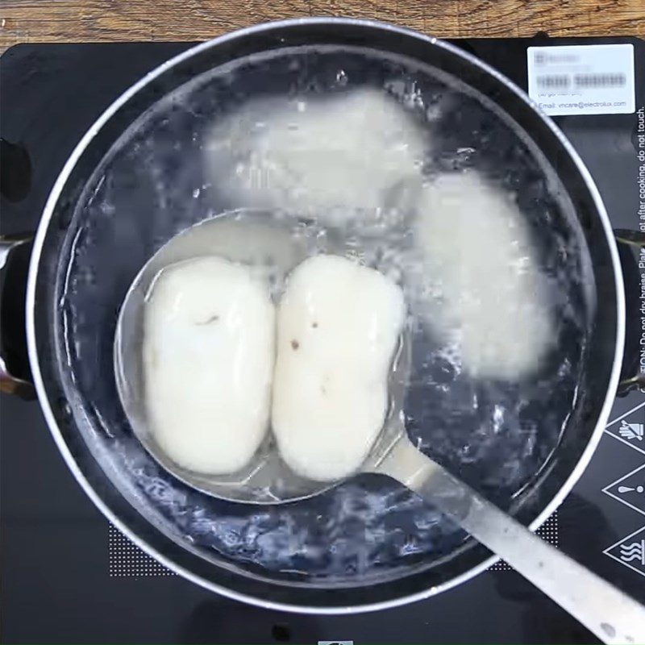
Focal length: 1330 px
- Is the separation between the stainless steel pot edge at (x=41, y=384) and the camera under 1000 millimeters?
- Yep.
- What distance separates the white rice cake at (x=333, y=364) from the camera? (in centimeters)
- 52.4 centimeters.
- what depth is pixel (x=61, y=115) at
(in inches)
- 21.9 inches.
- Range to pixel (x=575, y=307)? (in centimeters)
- 55.3 centimeters.
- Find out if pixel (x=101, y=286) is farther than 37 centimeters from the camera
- Yep.
